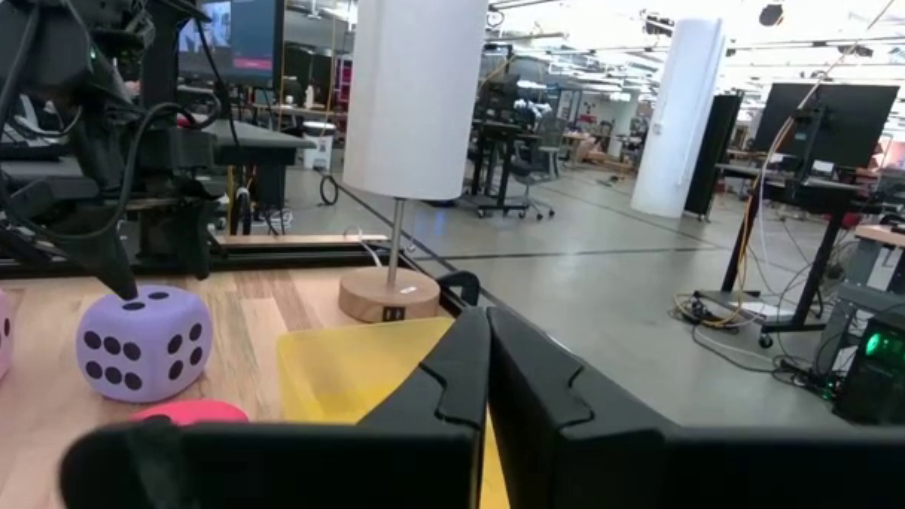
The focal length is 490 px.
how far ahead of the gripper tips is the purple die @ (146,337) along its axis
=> The axial distance from the jaws to the purple die @ (146,337) is 25 centimetres.
